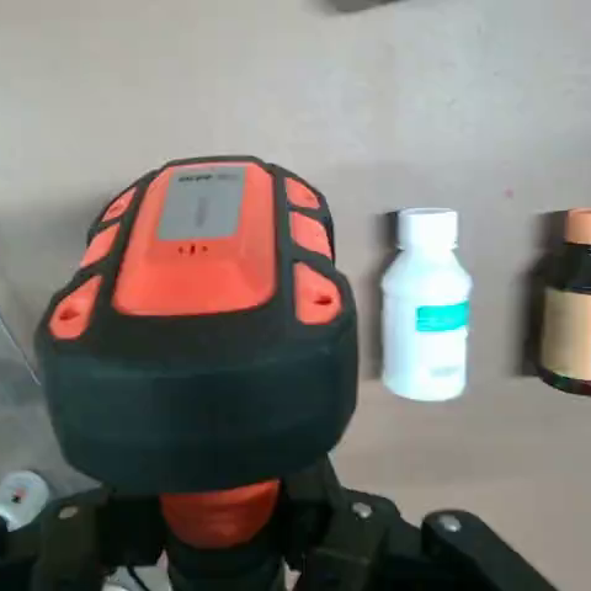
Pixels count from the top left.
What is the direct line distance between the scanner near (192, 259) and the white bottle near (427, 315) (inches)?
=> 7.0 inches
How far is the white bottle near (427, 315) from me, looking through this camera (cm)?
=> 24.1 centimetres
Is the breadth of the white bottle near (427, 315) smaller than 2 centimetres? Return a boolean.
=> False
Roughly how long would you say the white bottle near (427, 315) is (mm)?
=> 100 millimetres
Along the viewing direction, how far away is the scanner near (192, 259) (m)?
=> 0.092 metres
